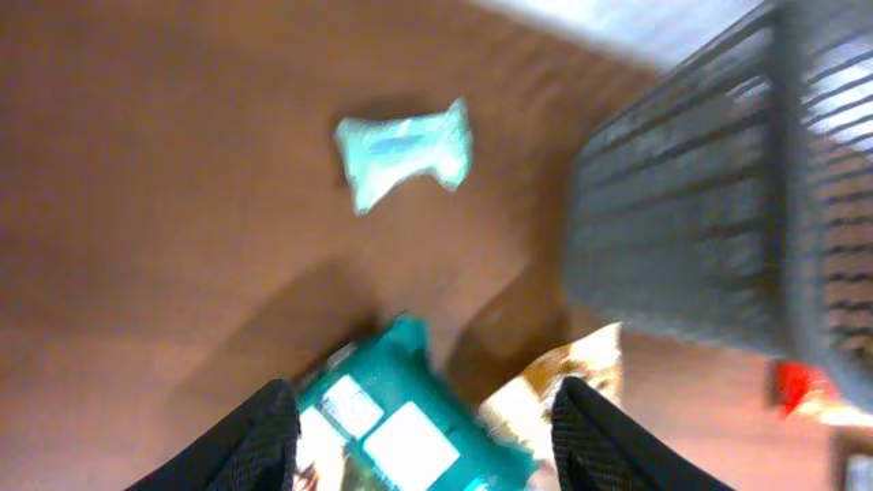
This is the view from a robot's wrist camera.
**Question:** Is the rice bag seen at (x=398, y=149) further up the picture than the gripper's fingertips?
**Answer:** yes

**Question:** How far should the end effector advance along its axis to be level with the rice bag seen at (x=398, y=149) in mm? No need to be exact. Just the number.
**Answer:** 352

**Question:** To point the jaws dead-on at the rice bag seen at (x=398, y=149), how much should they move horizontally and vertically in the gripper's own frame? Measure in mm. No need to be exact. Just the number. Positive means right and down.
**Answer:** (-37, 32)

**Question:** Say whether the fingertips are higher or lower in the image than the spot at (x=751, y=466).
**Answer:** higher

